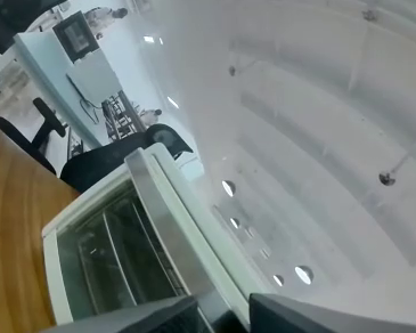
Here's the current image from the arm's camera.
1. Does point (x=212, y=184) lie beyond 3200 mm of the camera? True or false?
true
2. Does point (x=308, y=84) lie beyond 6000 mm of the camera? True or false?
false
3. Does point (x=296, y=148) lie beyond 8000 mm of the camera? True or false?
false
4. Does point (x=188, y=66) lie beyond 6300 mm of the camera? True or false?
false
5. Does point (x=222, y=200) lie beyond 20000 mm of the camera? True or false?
false
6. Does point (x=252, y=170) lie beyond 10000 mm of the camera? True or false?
false
